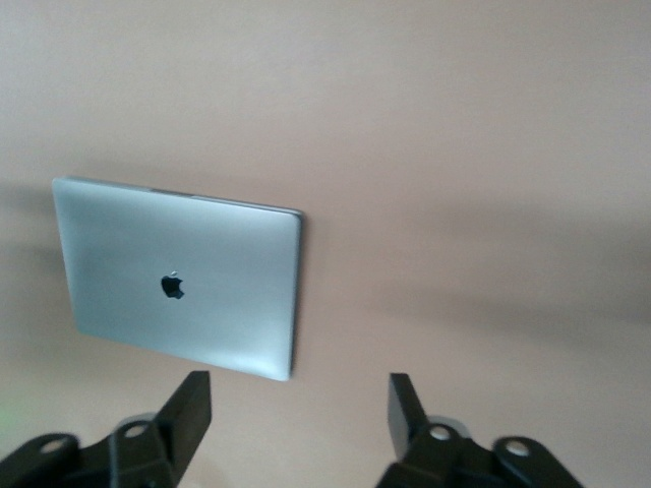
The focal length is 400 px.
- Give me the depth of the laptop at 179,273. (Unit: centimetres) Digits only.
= 46.1
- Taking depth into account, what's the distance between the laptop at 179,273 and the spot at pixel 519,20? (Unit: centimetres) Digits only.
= 42.4
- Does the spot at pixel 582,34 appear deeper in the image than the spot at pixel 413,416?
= Yes.
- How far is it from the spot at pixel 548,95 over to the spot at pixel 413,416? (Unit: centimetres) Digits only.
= 32.9
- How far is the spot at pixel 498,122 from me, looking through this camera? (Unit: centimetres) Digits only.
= 35.2
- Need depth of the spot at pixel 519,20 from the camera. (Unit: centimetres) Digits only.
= 32.7
